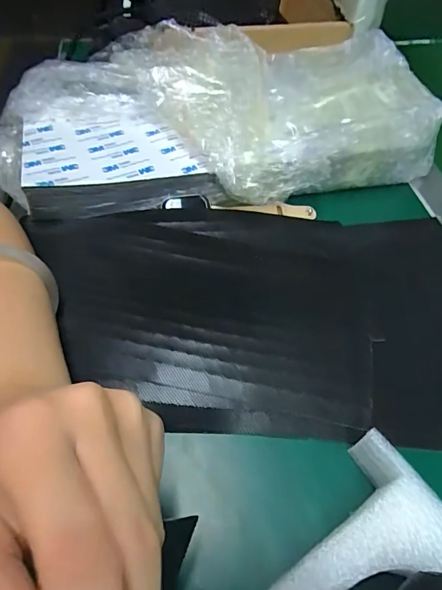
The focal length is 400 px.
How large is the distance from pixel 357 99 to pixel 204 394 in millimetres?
281

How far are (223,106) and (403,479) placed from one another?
0.28 meters

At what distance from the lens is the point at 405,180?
0.36 metres

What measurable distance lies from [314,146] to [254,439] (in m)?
0.22

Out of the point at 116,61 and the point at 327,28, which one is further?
the point at 327,28

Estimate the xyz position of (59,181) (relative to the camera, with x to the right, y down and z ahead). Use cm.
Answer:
(-12.2, -8.5, 29.5)

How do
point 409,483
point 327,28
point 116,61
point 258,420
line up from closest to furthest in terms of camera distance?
point 409,483
point 258,420
point 116,61
point 327,28

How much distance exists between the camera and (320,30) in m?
0.37

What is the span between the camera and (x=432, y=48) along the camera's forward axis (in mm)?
645

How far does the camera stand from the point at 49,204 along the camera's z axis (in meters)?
0.30

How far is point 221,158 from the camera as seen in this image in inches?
11.93

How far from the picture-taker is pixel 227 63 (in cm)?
32.6

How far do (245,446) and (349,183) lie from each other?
24.1 cm

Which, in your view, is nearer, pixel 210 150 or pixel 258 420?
pixel 258 420

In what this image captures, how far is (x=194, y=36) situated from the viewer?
342mm

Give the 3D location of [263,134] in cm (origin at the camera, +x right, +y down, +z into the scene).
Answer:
(3.5, -13.3, 32.8)

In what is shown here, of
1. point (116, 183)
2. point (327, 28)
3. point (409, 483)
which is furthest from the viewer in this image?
point (327, 28)

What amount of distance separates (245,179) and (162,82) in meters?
0.12

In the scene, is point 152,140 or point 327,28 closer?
point 152,140

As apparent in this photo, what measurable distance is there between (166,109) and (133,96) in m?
0.05

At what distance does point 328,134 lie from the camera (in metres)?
0.30

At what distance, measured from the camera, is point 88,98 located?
0.35m

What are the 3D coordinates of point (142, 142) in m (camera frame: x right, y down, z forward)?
(-0.066, -0.128, 0.330)
